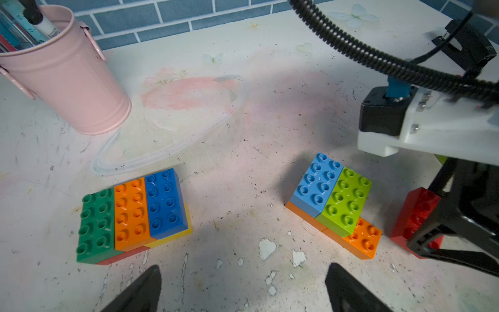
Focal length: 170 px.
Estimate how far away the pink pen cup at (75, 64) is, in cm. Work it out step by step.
Actual size ≈ 9.4 cm
Endpoints: (45, 102), (95, 42)
Size in pixels = √((95 − 45)² + (102 − 42)²) = 78 px
Depth = focal length × actual size ÷ size in pixels = 170 × 9.4 ÷ 78 = 20.5 cm
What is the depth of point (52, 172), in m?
0.243
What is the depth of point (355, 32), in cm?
39.5
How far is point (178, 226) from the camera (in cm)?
17.0
